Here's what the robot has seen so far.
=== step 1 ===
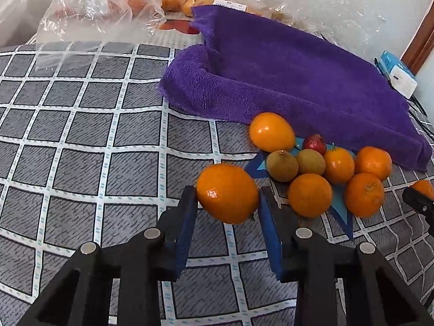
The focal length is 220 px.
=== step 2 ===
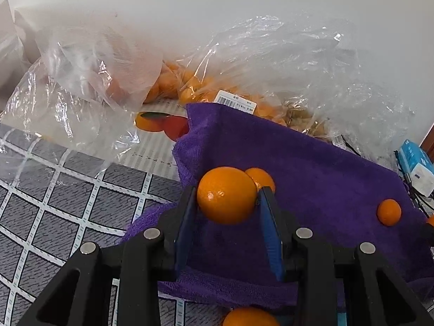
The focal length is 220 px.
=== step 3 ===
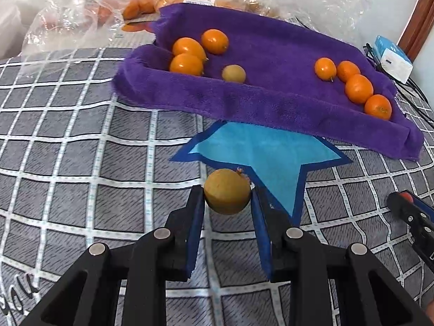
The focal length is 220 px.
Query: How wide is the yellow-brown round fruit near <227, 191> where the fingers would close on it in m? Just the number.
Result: 0.025
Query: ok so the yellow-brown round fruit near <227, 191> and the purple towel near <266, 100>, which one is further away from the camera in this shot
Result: purple towel
